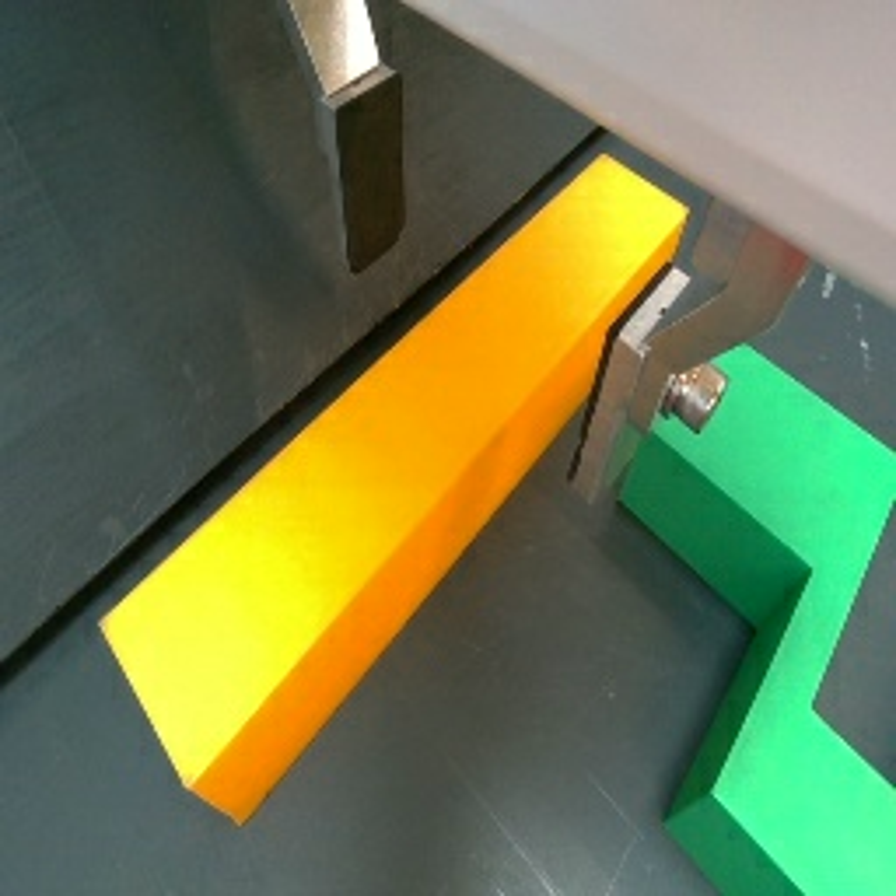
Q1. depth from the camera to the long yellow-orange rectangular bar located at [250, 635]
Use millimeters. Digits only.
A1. 120

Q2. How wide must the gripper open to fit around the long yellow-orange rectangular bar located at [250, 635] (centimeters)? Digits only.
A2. 5.3

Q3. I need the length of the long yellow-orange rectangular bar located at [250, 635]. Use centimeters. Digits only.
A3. 19.8

